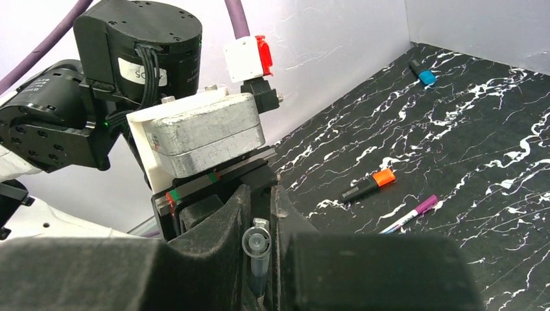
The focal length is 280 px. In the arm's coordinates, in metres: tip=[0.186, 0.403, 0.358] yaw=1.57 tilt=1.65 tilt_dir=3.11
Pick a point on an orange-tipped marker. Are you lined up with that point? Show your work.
Orange-tipped marker: pixel (381, 178)
Spot straight below the gripper: below the image
Error right in the image ≈ 0.073 m
Error up in the image ≈ 0.244 m
Image right, in the arm's axes = (cos(yaw), sin(yaw)) = (cos(1.57), sin(1.57)) = (0.001, 1.000)
Image up, in the arm's axes = (-sin(yaw), cos(yaw)) = (-1.000, 0.001)
Move = error right × image right + error up × image up = 0.073 × (0.001, 1.000) + 0.244 × (-1.000, 0.001) = (-0.244, 0.073) m
Target = tip + move = (0.186, 0.403) + (-0.244, 0.073) = (-0.058, 0.476) m
Distance to move = √((-0.244)² + 0.073²) = 0.255 m
Lined up (within 0.02 m)? 0.255 ≥ 0.02, so no
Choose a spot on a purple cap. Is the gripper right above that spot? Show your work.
Purple cap: pixel (425, 207)
Spot straight below the gripper: below the image
Error right in the image ≈ 0.123 m
Error up in the image ≈ 0.170 m
Image right, in the arm's axes = (cos(yaw), sin(yaw)) = (cos(1.57), sin(1.57)) = (0.001, 1.000)
Image up, in the arm's axes = (-sin(yaw), cos(yaw)) = (-1.000, 0.001)
Move = error right × image right + error up × image up = 0.123 × (0.001, 1.000) + 0.170 × (-1.000, 0.001) = (-0.170, 0.123) m
Target = tip + move = (0.186, 0.403) + (-0.170, 0.123) = (0.016, 0.526) m
Distance to move = √((-0.170)² + 0.123²) = 0.210 m
Lined up (within 0.02 m)? 0.210 ≥ 0.02, so no
